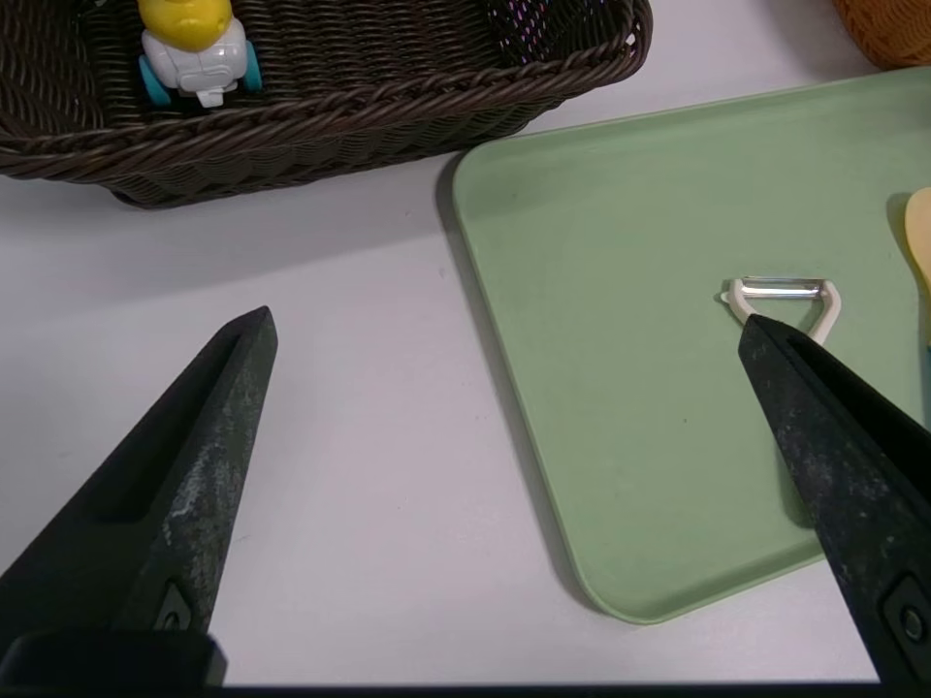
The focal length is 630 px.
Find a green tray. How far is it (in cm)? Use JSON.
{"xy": [621, 211], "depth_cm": 37.3}
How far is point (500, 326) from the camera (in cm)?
33.9
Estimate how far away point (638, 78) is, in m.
0.410
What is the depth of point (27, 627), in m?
0.061
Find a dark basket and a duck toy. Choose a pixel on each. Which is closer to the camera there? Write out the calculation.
Dark basket: at (393, 114), depth ≈ 25.6 cm
Duck toy: at (199, 61), depth ≈ 30.8 cm
Depths: 25.6 < 30.8
Answer: dark basket
